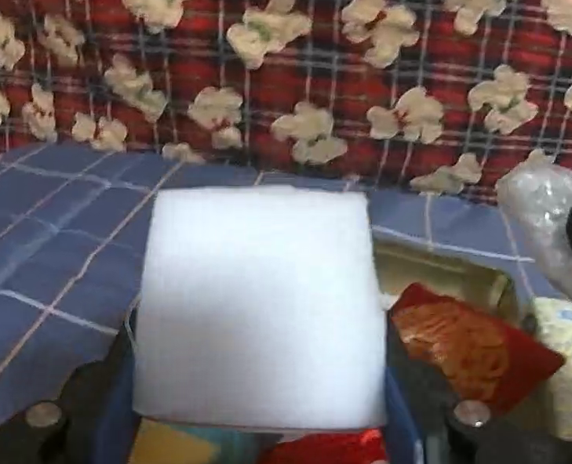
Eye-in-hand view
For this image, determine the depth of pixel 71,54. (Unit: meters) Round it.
~0.46 m.
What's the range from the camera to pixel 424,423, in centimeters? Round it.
~8 cm.
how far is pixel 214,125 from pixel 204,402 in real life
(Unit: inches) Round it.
~17 in.
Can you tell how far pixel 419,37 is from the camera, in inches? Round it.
~16 in.
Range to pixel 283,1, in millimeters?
~400 mm.
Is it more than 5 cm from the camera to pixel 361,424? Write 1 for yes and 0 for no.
1
